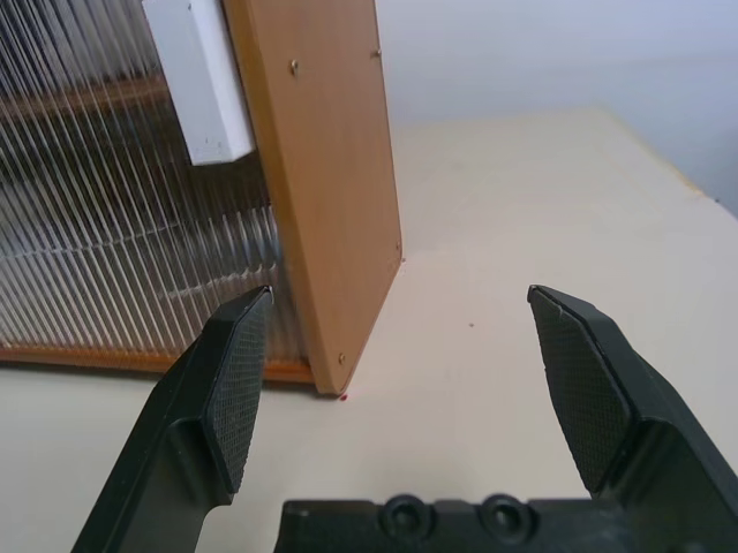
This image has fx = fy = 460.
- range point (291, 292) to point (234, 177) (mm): 54
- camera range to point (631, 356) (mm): 76
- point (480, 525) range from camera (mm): 60
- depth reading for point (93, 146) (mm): 188
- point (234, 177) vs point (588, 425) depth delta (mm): 100
